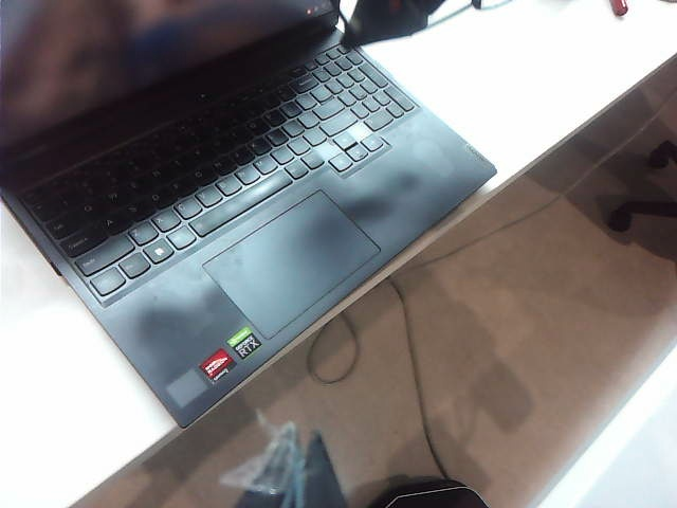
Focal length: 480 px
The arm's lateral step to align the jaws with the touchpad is 4 centimetres to the left.
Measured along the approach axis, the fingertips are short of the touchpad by 26 centimetres.
